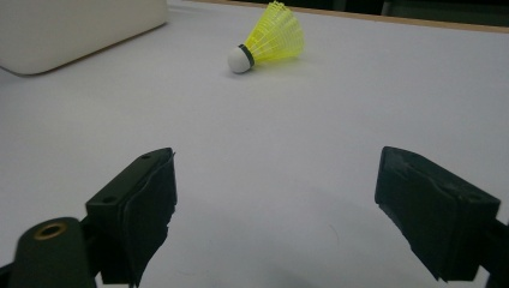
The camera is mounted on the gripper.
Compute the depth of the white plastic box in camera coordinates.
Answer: 11.5in
